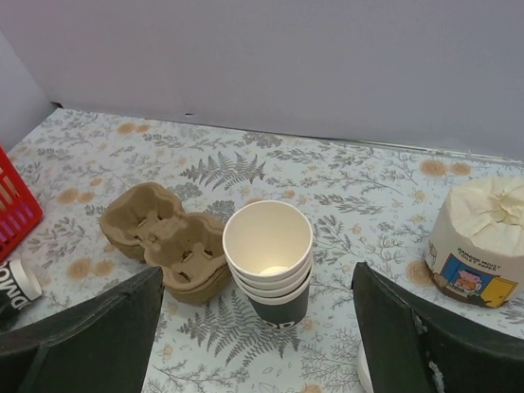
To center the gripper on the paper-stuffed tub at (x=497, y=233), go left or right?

right

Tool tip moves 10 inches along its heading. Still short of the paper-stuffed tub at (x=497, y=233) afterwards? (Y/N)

N

